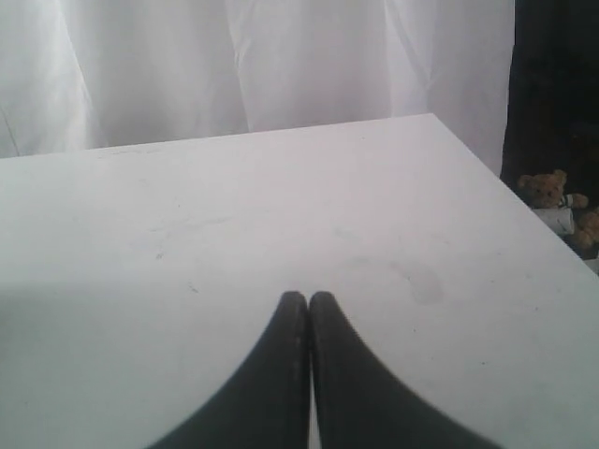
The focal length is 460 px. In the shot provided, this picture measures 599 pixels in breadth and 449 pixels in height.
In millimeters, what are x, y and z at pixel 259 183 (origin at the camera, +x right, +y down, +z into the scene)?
(-49, -26, 585)

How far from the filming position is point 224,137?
0.730 m

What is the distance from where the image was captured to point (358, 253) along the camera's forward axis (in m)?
0.444

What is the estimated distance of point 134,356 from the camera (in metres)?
0.354

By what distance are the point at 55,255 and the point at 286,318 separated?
0.455 meters

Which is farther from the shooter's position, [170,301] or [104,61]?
[104,61]

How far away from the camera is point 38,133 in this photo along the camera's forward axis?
79.3 cm

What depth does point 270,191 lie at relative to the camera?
1.857 feet

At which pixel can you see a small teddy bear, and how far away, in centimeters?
(551, 191), 168.7 centimeters

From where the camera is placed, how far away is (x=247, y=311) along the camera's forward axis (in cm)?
38.7

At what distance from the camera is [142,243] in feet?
1.601

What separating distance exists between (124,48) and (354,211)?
0.461 m

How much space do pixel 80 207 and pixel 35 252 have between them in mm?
93

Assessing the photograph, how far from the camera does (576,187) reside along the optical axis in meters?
1.797

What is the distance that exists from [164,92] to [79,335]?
47.9 centimetres

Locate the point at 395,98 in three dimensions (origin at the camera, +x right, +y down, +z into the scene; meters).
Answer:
(0.166, -0.182, 0.795)

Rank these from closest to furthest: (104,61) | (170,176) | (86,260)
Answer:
(86,260)
(170,176)
(104,61)

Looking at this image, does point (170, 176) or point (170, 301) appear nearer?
point (170, 301)
